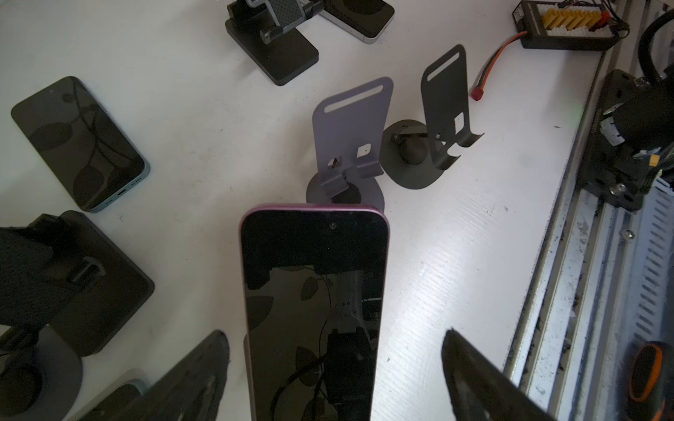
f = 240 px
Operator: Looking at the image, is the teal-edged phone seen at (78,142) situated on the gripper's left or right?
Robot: left
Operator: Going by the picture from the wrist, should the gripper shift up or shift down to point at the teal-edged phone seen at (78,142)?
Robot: up
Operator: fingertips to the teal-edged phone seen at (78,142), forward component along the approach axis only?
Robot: 18.6 centimetres
